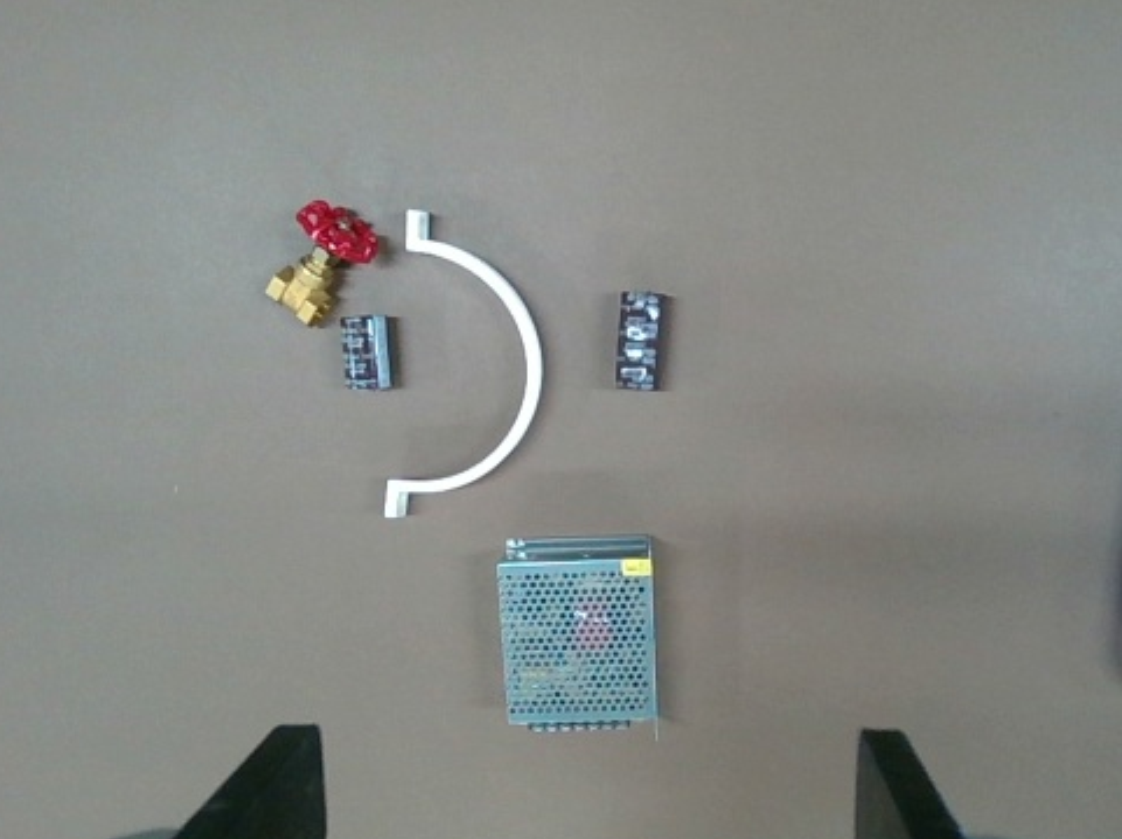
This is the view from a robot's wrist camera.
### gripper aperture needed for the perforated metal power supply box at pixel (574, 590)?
9.8 cm

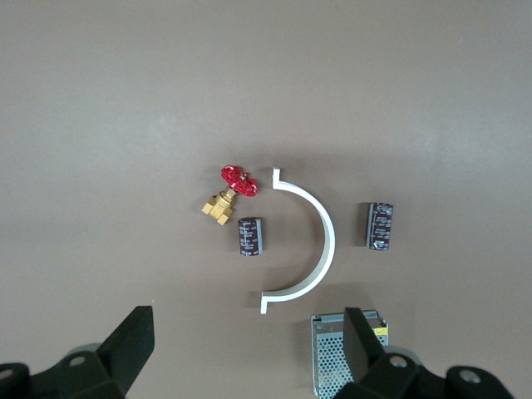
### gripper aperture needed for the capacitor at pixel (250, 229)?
2.8 cm

